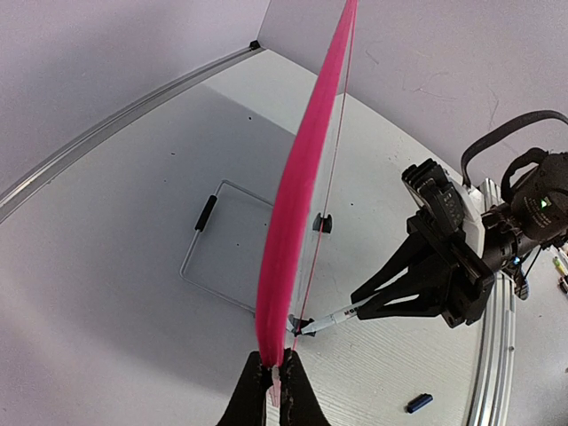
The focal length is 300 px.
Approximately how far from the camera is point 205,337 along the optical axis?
1.006 ft

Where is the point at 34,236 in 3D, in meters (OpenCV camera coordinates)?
(-0.305, 0.036, 0.295)

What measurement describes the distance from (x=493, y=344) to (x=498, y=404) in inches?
4.35

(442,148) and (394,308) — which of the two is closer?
(394,308)

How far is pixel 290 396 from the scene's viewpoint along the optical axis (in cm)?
6.6

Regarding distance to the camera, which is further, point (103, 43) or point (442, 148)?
point (442, 148)

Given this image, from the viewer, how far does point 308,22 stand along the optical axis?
2.232 feet

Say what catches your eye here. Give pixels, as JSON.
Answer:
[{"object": "wire stand", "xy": [206, 214]}]

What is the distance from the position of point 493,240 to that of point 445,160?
60.0cm

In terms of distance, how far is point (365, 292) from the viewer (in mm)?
238

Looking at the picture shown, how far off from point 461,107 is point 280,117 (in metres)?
0.459

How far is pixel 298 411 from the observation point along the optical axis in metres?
0.060

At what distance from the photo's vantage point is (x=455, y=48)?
1.792 feet

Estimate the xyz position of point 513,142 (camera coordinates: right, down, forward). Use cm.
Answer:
(61.1, -16.8, 60.1)

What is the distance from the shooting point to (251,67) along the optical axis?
0.664 meters

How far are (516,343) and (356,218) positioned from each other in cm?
43.2

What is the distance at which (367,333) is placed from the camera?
366mm
